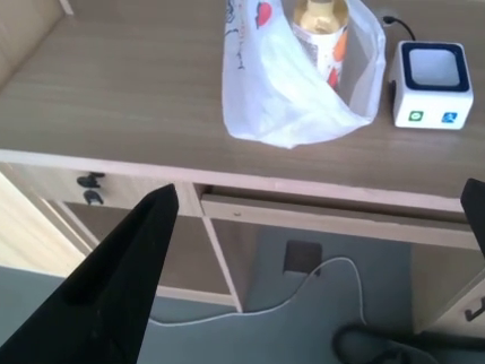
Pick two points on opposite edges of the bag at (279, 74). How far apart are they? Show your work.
True size ≈ 20.8 cm
Edges: (223, 74), (382, 74)
Size in pixels = 382 − 223 = 159 px
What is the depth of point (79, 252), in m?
0.901
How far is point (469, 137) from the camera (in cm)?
52.0
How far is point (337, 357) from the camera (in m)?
1.039
